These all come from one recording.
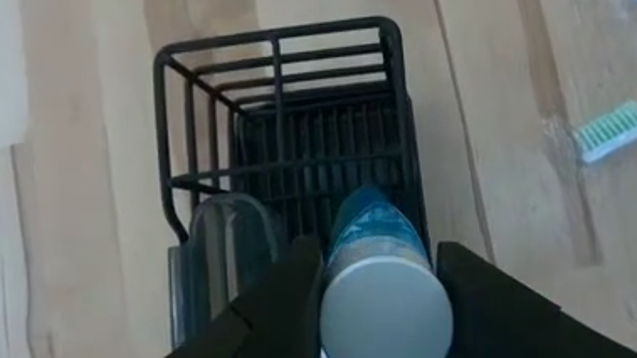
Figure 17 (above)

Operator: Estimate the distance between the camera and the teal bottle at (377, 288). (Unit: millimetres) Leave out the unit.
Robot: 91
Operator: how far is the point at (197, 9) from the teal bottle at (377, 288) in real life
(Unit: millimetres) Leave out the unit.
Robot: 230
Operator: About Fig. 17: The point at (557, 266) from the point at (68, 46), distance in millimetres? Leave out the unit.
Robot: 269
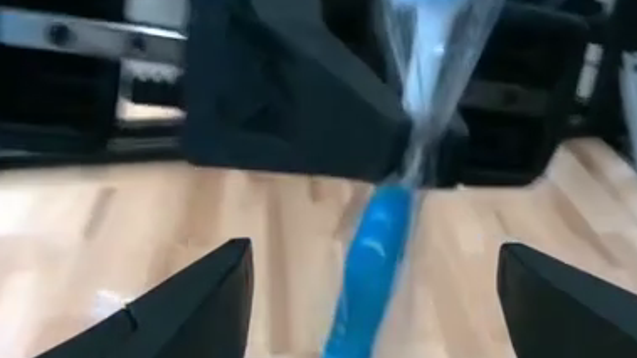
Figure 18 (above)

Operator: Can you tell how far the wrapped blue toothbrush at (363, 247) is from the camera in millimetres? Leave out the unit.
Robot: 102
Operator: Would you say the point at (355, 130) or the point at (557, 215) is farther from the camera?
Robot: point at (557, 215)
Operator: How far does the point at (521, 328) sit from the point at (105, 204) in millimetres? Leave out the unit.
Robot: 546
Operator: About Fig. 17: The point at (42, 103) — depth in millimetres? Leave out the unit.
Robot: 291
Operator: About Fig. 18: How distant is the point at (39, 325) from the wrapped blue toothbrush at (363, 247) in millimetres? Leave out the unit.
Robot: 419
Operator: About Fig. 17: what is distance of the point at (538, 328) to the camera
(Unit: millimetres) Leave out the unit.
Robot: 69
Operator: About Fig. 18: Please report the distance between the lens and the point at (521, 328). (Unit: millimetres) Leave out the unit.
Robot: 96
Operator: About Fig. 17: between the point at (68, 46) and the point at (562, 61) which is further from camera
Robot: point at (68, 46)
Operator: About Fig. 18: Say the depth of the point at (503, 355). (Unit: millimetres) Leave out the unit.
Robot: 425
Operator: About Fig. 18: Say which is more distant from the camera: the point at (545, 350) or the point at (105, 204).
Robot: point at (105, 204)
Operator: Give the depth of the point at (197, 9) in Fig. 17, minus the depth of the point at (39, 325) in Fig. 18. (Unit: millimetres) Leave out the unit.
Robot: -156
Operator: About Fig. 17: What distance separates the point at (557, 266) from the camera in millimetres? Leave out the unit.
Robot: 237
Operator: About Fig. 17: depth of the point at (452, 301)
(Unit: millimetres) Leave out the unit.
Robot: 88
